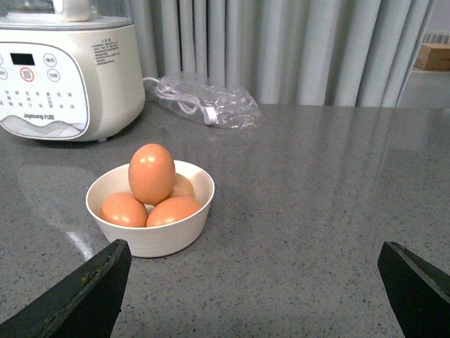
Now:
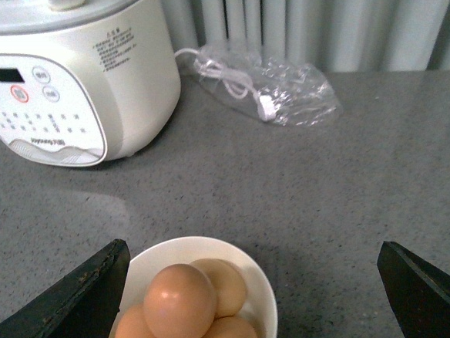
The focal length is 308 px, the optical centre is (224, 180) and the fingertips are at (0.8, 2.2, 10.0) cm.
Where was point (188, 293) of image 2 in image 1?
[158, 159]
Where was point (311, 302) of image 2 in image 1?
[239, 207]
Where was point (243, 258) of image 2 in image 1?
[194, 169]
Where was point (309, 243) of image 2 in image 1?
[238, 182]
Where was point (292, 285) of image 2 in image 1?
[226, 201]
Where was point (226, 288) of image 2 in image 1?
[180, 185]
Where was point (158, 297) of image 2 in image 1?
[139, 163]
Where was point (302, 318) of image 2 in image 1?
[232, 214]
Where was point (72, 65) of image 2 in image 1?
[75, 55]
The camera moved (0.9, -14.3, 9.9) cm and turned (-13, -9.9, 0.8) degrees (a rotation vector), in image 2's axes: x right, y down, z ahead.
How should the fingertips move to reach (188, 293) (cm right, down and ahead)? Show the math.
Match in image 1: (158, 159)
Lens distortion: small
Corrected for the turn = (158, 159) rotated by (13, 9.9, -0.8) degrees = (210, 88)
Shift in y = 88 - 293 = -205 px
Pixels from centre = 88 - 180 = -92 px
Depth = (focal length * move down - pixels from centre * move ahead) / shift = (308 * (-14.3) - (-92) * 9.9) / (-205) = (-4404.4 - (-910.8)) / (-205) = -3493.6 / (-205) = 17.0 cm
Right of the camera = (x - centre x) * depth / focal length = (188 - 224) * 17.0 / 308 = -2.0 cm
Down from the camera = (y - centre y) * depth / focal length = (293 - 180) * 17.0 / 308 = 6.2 cm
Offset = (right, down, depth) - fingertips = (-2.0, 6.2, 17.0) - (0.8, 2.2, 10.0) = (-2.8, 4.0, 7.0) cm
Between the fingers? no
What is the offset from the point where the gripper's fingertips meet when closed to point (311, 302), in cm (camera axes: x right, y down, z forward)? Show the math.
Match in image 1: (239, 207)
Lens distortion: small
Corrected for the turn = (239, 207) rotated by (13, 9.9, -0.8) degrees = (294, 136)
Shift in y = 136 - 302 = -166 px
Pixels from centre = 136 - 180 = -44 px
Depth = (focal length * move down - pixels from centre * move ahead) / shift = (308 * (-14.3) - (-44) * 9.9) / (-166) = (-4404.4 - (-435.6)) / (-166) = -3968.8 / (-166) = 23.9 cm
Right of the camera = (x - centre x) * depth / focal length = (311 - 224) * 23.9 / 308 = 6.8 cm
Down from the camera = (y - centre y) * depth / focal length = (302 - 180) * 23.9 / 308 = 9.5 cm
Offset = (right, down, depth) - fingertips = (6.8, 9.5, 23.9) - (0.8, 2.2, 10.0) = (6.0, 7.3, 13.9) cm
Between the fingers? no
